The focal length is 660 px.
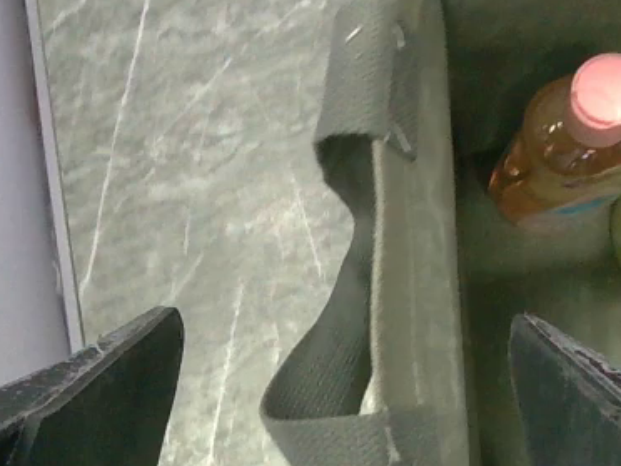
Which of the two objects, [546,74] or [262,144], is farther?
[262,144]

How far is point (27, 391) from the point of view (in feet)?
0.338

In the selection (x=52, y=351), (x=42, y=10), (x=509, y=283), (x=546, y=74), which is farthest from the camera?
(x=42, y=10)

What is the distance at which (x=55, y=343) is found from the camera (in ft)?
1.764

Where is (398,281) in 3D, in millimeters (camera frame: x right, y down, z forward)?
(25, 14, 184)

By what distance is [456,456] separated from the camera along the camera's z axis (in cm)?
20.1

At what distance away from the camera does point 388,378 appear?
0.563 ft

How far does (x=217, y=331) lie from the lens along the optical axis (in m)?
0.488

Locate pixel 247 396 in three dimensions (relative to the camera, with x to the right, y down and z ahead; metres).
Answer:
(-0.045, 0.118, 0.475)

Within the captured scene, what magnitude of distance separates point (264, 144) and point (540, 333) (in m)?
0.389

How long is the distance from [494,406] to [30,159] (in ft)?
1.400

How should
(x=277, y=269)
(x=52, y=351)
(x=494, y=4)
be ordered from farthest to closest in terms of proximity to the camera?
(x=52, y=351) > (x=277, y=269) > (x=494, y=4)

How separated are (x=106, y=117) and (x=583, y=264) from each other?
1.258ft

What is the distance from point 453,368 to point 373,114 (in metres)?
0.089

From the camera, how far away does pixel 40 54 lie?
57.5cm

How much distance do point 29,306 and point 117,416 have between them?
440mm

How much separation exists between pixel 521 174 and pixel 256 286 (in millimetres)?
226

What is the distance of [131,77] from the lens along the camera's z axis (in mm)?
542

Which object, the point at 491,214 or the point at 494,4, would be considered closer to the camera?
the point at 494,4

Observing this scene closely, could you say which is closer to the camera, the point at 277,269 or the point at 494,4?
the point at 494,4

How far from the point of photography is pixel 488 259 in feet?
1.444

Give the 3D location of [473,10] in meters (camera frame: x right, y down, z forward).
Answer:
(0.066, -0.089, 0.260)

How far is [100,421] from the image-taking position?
11.4cm
